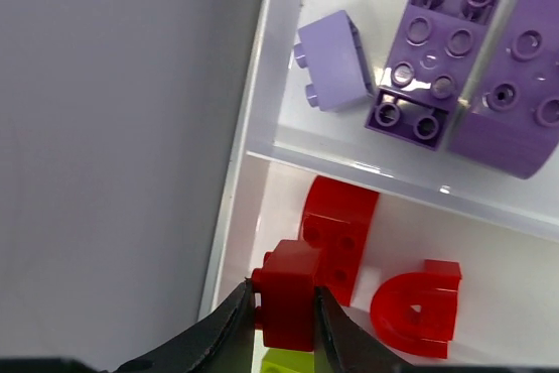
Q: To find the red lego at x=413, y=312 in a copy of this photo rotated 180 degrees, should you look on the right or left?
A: Left.
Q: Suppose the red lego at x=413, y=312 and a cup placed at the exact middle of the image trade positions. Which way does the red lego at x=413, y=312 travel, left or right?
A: Left.
